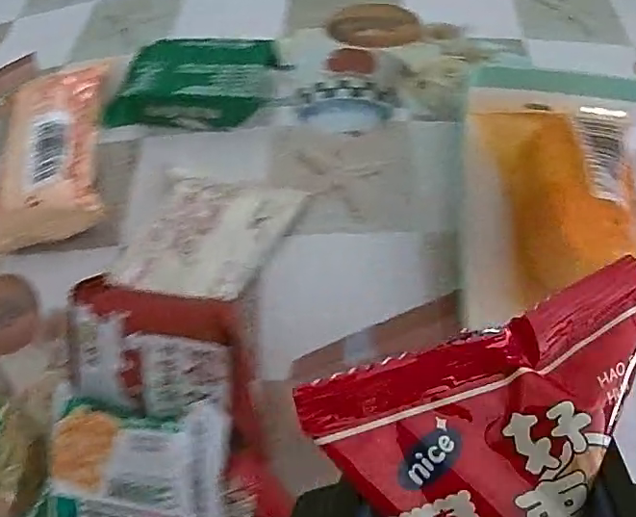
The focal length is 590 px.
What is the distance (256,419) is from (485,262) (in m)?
0.109

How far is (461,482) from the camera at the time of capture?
8.8 cm

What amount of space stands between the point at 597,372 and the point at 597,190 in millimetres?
126

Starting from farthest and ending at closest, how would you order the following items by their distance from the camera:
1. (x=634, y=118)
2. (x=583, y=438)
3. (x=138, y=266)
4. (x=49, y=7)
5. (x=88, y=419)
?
(x=49, y=7) > (x=634, y=118) > (x=138, y=266) > (x=88, y=419) > (x=583, y=438)

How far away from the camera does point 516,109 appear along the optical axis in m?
0.244

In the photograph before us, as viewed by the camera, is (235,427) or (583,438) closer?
(583,438)

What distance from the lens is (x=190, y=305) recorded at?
0.202 m

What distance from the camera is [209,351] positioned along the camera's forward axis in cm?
19.2

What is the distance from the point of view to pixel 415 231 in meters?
0.249

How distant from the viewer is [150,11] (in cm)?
33.7

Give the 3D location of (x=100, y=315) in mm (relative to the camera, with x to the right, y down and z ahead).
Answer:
(-78, 18, 198)

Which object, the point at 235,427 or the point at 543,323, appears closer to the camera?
the point at 543,323

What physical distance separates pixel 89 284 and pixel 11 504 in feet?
0.292

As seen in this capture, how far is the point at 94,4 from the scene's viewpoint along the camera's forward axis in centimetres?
35.0

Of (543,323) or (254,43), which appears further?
(254,43)

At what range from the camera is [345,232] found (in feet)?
0.825

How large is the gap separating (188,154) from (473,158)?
0.134m

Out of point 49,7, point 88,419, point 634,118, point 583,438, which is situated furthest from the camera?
point 49,7

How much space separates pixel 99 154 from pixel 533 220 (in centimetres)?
21.2

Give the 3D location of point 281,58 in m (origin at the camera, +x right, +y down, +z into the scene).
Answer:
(-0.023, -0.106, 0.305)

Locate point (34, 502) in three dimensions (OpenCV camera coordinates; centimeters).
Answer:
(-11.6, 8.9, 19.8)

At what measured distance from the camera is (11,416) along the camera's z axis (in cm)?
20.4

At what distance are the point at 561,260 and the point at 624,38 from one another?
192 mm
